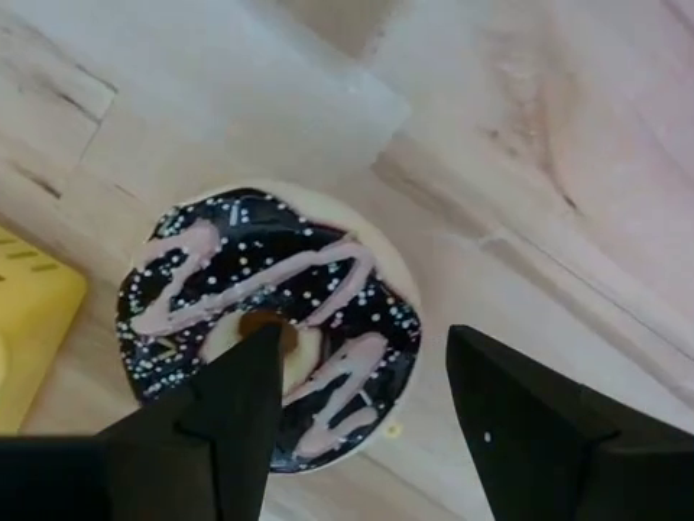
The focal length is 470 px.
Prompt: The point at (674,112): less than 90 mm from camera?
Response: no

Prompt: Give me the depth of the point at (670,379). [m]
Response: 0.147 m

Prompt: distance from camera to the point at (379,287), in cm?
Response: 11.0 cm

